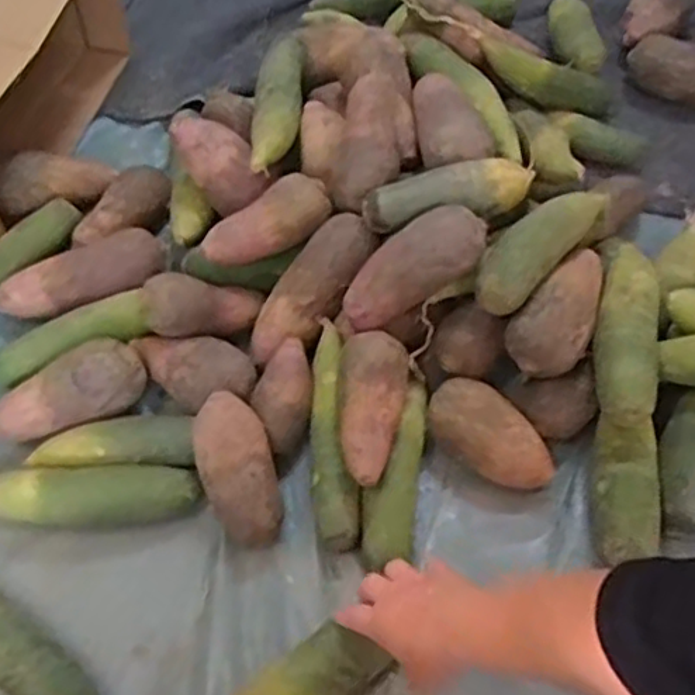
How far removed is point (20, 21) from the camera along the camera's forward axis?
0.88 m

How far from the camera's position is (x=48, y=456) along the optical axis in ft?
2.43

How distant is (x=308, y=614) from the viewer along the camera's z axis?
72.7 cm

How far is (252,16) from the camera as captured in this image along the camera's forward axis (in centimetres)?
115.5

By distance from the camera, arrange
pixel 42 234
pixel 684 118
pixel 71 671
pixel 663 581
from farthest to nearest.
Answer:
1. pixel 684 118
2. pixel 42 234
3. pixel 71 671
4. pixel 663 581

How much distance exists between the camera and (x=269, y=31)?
1.13m

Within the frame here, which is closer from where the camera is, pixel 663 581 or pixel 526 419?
pixel 663 581

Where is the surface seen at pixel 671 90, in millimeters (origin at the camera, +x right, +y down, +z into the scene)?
(436, -345, 1061)

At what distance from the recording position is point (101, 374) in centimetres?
74.8

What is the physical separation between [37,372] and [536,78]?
69.0 cm

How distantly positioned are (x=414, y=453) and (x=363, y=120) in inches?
14.28

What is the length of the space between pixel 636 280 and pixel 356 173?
308mm

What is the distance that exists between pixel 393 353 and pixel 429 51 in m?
0.46

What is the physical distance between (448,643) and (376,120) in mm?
556

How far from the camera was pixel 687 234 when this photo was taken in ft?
3.10

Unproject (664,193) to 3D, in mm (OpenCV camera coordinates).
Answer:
(403, -196, 1000)

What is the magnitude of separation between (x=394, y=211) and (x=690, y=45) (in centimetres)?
58.2

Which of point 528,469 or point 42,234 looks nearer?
point 528,469

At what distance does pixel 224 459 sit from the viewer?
2.323 ft

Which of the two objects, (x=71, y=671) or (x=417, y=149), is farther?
(x=417, y=149)

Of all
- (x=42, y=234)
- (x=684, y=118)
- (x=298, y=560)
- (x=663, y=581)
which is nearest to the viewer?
(x=663, y=581)

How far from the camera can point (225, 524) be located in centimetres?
72.6

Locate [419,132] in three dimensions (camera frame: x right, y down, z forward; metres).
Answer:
(0.081, -0.240, 0.884)
